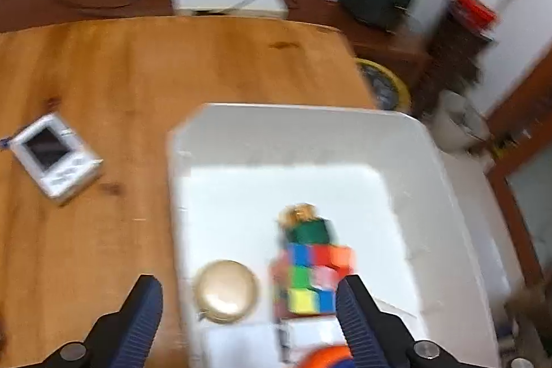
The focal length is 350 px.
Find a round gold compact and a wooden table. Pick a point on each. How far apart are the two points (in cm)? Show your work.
Round gold compact: at (229, 291), depth ≈ 27.0 cm
Wooden table: at (8, 268), depth ≈ 25.7 cm
Difference in the image plane ≈ 20.2 cm
Depth difference = 27.0 - 25.7 = 1.3 cm
Straight-line distance = √(difference in the image plane² + depth difference²) = √(20.2² + 1.3²) = 20.2 cm
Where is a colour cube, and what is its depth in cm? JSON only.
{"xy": [313, 279], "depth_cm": 25.5}
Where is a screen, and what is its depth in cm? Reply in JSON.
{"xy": [53, 157], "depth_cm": 29.0}
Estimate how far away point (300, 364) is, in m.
0.255
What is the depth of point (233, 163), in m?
0.345
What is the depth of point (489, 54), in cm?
121.0
